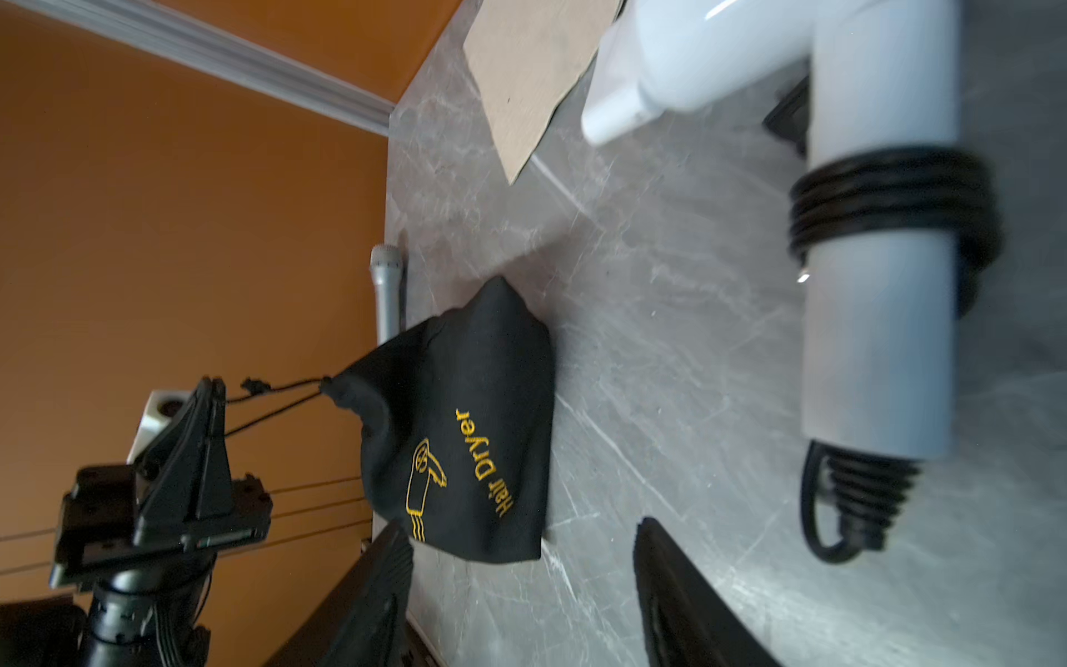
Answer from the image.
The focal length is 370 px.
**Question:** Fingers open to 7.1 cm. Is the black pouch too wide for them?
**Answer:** Yep.

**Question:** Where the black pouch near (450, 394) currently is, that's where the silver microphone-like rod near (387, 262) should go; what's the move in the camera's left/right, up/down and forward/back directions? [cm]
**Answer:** Right 14.2 cm; down 12.8 cm; back 27.5 cm.

